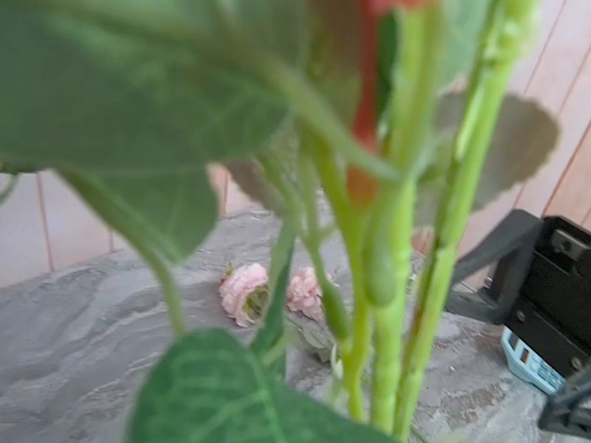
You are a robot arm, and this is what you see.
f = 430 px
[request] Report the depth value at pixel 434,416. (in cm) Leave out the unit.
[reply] 50.7
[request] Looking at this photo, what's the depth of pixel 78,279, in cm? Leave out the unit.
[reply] 61.4
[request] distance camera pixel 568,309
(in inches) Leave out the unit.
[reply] 8.2
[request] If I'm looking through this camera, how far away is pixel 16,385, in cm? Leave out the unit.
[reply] 48.9
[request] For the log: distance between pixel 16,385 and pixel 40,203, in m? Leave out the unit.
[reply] 0.193
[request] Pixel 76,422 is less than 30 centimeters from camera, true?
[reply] no
